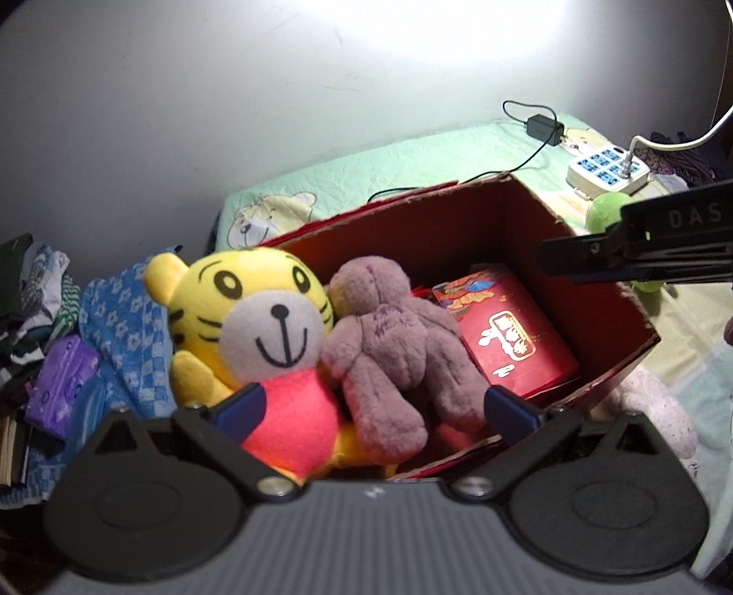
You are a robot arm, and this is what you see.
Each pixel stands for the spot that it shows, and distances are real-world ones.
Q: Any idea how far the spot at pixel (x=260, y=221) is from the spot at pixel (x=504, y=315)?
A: 38 cm
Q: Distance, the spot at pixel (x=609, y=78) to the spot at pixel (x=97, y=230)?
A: 120 cm
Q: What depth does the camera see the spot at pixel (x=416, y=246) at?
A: 29 cm
